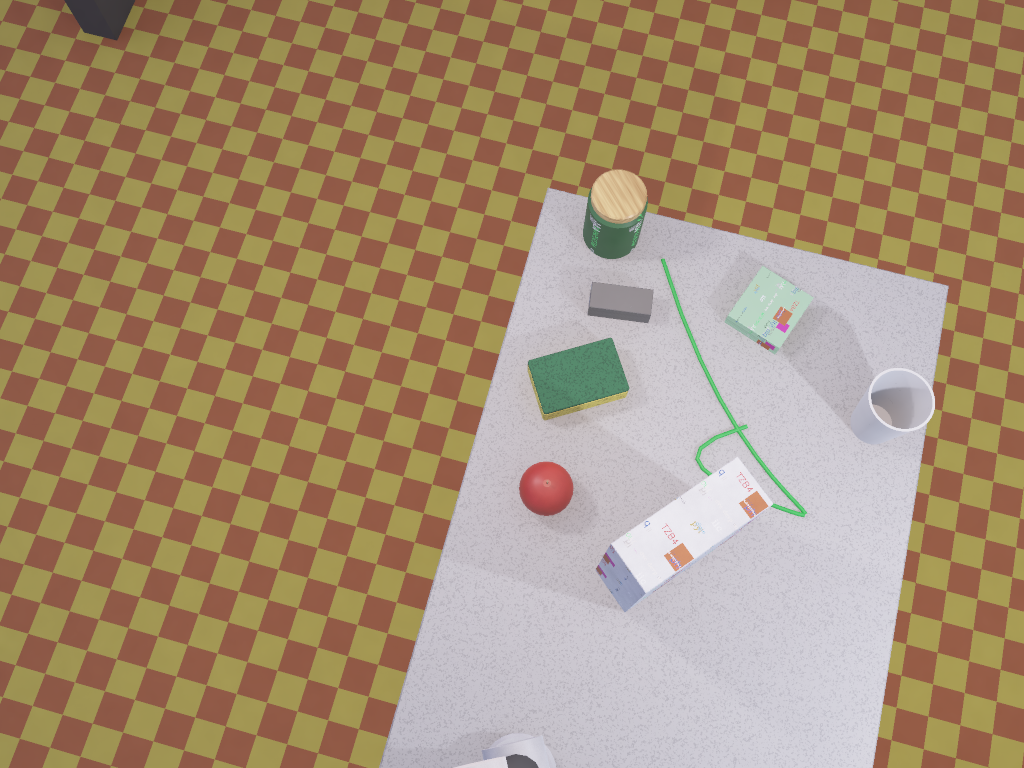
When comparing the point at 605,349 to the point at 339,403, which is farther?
the point at 339,403

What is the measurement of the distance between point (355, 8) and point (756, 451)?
1496mm

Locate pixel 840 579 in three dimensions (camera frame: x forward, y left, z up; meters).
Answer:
(1.284, -0.399, -0.238)

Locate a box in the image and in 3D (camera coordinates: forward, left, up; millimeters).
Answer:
(768,310), at (1361, -330, 95)

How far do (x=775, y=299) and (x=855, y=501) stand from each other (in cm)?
27.5

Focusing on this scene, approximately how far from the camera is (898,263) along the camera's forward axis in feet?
7.037

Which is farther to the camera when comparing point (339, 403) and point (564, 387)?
point (339, 403)

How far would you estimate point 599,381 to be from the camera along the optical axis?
4.337 ft

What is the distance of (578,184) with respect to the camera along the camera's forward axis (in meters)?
2.195

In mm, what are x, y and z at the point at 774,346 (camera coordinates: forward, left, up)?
(1351, -336, 48)

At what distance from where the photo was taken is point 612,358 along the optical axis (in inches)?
52.41

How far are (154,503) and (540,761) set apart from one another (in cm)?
115.8

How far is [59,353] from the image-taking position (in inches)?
81.79

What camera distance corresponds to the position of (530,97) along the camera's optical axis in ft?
7.407

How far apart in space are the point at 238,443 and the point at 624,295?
969mm

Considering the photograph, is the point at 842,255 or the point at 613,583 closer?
the point at 613,583

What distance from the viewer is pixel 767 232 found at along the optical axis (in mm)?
2164

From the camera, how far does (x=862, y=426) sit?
4.252 feet
